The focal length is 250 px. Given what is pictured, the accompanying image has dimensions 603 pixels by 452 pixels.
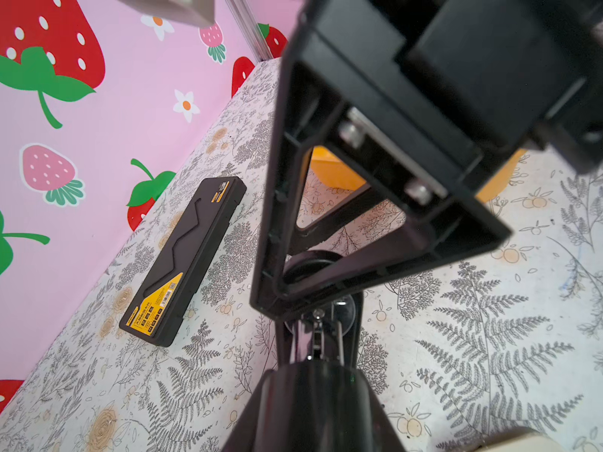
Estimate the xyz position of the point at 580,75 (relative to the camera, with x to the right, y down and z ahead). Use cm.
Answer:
(4.8, -2.4, 4.2)

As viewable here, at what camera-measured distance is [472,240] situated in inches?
2.42

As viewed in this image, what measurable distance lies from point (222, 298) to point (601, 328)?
35.4 cm

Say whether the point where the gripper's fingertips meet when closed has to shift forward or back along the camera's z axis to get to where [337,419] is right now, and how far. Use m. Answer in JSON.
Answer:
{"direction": "back", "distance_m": 0.033}

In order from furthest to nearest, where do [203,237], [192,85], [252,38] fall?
1. [252,38]
2. [192,85]
3. [203,237]

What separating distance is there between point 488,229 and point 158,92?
26.34 inches

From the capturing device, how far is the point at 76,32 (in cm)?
46.0

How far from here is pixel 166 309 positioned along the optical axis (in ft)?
1.077

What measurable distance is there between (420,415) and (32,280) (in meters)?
0.609

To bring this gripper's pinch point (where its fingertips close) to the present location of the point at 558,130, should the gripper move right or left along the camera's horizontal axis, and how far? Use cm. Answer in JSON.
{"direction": "right", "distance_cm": 4.4}

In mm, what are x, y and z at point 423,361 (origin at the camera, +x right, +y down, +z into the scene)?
(101, 105, 198)

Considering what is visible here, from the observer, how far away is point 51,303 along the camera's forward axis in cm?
47.1

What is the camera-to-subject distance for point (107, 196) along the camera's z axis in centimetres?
51.8

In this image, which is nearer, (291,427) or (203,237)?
(291,427)

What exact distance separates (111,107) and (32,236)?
0.251m

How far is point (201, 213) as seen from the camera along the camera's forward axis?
1.339ft

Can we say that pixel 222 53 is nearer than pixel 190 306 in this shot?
No

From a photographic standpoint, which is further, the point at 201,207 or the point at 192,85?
the point at 192,85

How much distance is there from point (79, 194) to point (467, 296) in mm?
621

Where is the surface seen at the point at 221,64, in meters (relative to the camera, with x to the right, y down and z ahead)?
(-0.200, -0.381, 0.671)

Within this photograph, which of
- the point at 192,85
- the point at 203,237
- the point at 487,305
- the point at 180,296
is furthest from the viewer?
the point at 192,85

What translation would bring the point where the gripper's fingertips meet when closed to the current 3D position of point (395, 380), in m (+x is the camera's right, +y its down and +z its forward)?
(0.074, 0.065, 0.109)

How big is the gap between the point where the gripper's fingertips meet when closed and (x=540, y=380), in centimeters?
18.3

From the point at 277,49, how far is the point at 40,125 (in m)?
0.557

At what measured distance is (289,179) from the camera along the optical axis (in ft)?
0.226

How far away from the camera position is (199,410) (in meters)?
0.265

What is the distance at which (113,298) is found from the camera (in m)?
0.436
